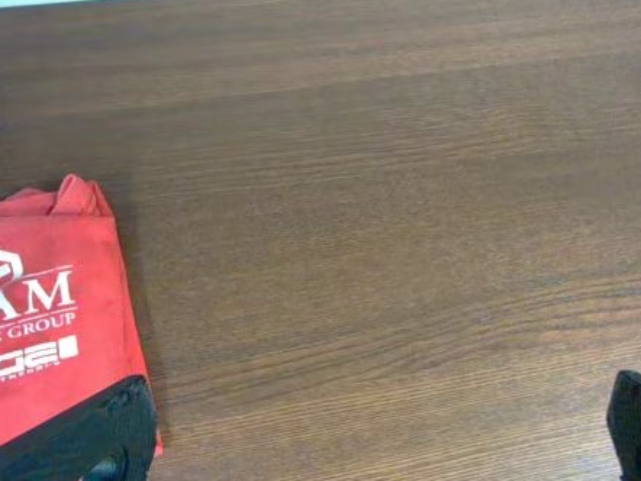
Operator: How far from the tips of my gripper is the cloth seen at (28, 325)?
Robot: I estimate 13 inches.
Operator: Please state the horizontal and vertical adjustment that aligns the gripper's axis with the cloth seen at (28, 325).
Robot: Shift 9 inches to the left and 5 inches down.
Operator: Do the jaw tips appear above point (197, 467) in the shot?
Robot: Yes.
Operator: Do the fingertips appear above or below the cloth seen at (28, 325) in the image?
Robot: The fingertips appear below the cloth seen at (28, 325) in the image.
